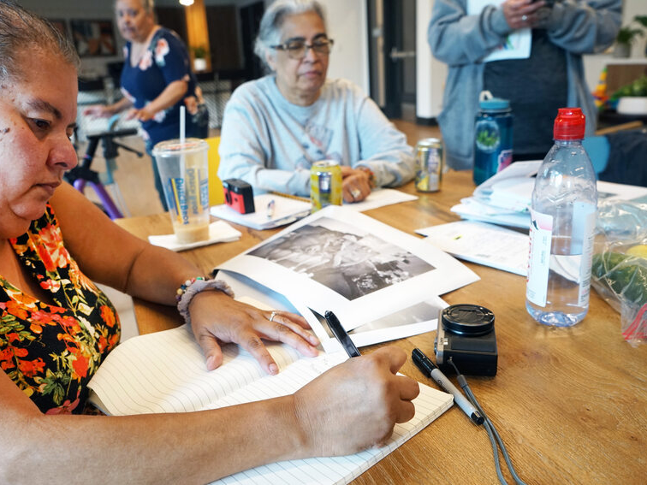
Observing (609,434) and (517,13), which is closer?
(609,434)

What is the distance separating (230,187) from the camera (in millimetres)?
1367

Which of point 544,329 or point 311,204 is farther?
point 311,204

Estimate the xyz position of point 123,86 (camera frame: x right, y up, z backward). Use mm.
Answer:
(-1107, 863, -2821)

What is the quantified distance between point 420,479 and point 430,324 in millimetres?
299

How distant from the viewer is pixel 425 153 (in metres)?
1.45

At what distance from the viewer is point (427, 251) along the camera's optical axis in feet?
3.08

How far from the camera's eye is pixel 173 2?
1122 cm

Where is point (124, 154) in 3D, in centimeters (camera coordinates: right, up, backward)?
(-286, 127, -731)

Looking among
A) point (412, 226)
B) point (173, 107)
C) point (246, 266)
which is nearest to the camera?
point (246, 266)

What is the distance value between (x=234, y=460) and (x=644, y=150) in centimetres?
162

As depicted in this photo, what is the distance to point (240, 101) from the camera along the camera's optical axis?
180 cm

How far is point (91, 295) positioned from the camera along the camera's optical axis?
0.83 metres

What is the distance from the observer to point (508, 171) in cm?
118

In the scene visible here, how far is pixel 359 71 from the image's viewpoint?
316 inches

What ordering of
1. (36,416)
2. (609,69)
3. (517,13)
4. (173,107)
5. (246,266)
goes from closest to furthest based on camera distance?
(36,416), (246,266), (517,13), (173,107), (609,69)

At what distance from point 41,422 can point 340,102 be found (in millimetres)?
1608

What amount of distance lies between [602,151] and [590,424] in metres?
1.36

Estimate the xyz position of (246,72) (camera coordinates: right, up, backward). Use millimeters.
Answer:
(-1444, 3204, -9638)

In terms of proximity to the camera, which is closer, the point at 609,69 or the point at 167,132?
the point at 167,132

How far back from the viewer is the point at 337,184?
1.27 m

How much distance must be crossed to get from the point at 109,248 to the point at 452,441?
72 cm

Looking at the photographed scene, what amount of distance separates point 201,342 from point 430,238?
21.7 inches
